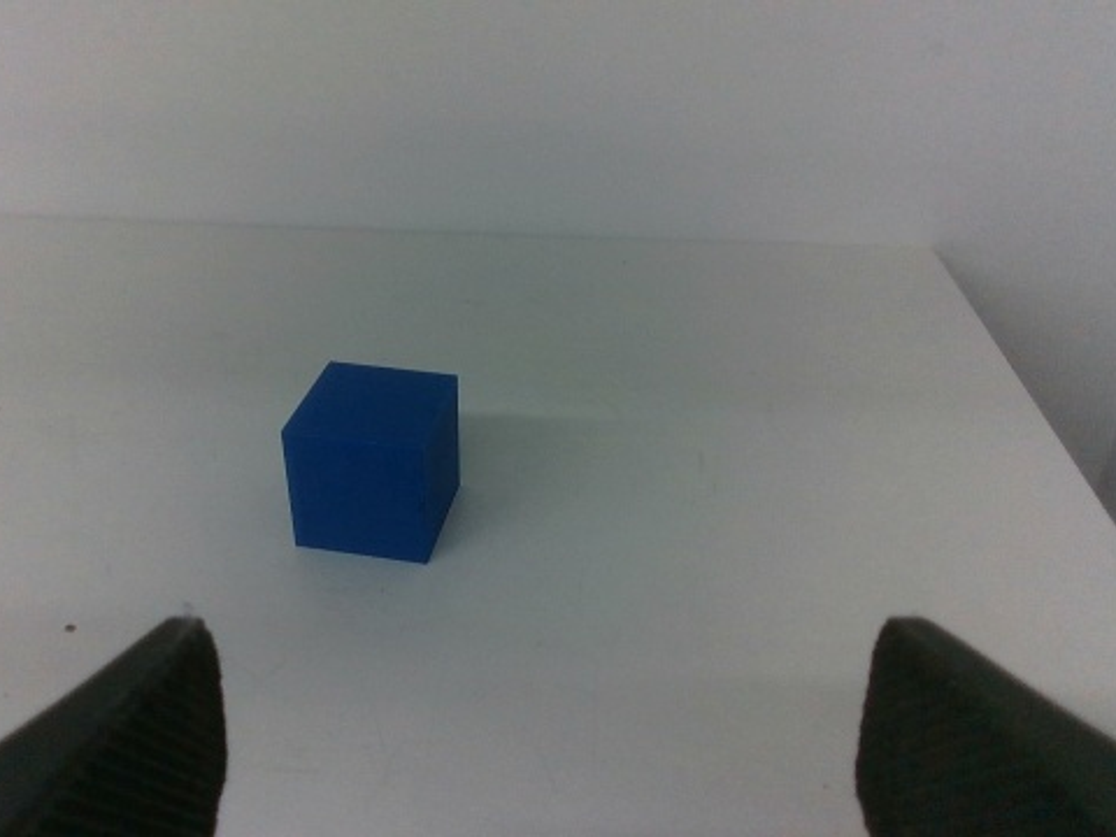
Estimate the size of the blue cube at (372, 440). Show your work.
Actual span ≈ 6.9 cm
Edge pixels: (360, 554), (380, 367)
Span in the image = √((380 - 360)² + (554 - 367)²) = 188 px
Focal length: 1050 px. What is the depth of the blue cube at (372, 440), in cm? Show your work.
Depth = focal length × actual span / span in the image = 1050 × 6.9 / 188 = 38.5 cm
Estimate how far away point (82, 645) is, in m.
0.351
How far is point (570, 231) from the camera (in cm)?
64.4
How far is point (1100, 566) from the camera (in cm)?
38.9
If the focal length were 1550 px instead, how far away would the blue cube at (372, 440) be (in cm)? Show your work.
Depth = focal length × actual span / span in the image = 1550 × 6.9 / 188 = 56.9 cm
